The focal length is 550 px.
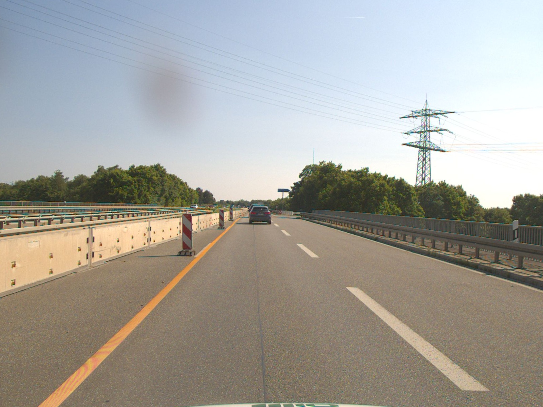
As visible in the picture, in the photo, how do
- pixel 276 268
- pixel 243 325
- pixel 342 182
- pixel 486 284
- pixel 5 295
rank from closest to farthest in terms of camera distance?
pixel 243 325 → pixel 5 295 → pixel 486 284 → pixel 276 268 → pixel 342 182

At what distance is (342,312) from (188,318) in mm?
2253

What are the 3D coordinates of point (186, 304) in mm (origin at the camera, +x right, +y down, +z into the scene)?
(-1279, 1449, 8246)

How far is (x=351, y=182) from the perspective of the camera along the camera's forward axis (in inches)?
2441

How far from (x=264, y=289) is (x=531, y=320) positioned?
436 cm

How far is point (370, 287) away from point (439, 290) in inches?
50.9

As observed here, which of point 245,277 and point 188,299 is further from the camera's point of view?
point 245,277

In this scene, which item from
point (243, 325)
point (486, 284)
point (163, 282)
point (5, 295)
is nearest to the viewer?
point (243, 325)

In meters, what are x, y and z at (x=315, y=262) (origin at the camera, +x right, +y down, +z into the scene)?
(1.20, 1.54, 14.93)

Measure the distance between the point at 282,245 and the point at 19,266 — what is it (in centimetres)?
1307

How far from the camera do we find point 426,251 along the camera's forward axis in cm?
1889

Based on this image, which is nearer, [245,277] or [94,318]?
[94,318]

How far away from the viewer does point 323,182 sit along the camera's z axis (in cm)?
7853

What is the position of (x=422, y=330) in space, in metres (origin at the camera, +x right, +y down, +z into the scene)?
(1.92, 1.54, 6.99)

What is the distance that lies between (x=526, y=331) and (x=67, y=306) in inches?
247

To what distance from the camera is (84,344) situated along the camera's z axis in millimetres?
5857

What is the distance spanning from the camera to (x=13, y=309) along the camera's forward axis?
7658 millimetres

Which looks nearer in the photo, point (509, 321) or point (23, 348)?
point (23, 348)

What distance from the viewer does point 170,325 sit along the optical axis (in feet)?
22.2

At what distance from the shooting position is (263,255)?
54.6 feet

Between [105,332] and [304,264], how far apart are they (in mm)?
8366

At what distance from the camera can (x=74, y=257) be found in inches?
452

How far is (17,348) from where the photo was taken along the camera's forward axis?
18.5 feet
